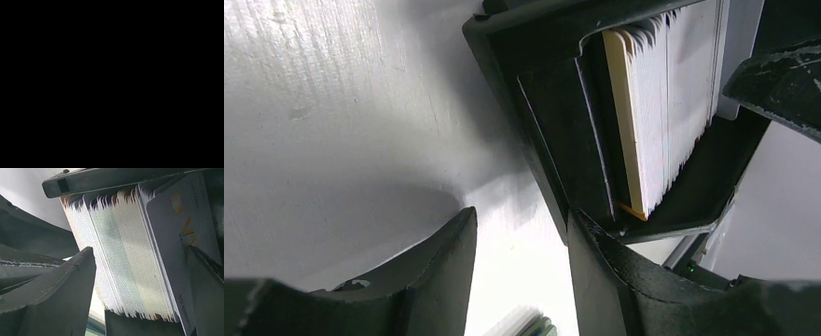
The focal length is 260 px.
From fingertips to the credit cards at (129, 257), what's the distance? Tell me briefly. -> 2 cm in a straight line.
